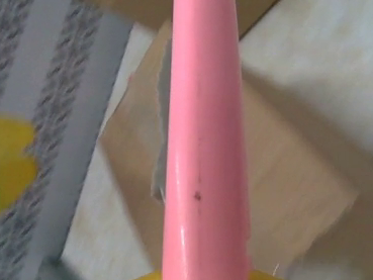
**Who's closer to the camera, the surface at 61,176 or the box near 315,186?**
the box near 315,186

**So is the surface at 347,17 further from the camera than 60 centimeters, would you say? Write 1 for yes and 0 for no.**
0

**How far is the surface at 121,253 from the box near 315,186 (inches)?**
approx. 18.7 inches

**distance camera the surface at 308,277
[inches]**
approx. 7.9 inches

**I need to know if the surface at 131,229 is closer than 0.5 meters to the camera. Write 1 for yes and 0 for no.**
0

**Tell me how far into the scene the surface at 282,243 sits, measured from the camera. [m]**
approx. 0.196 meters

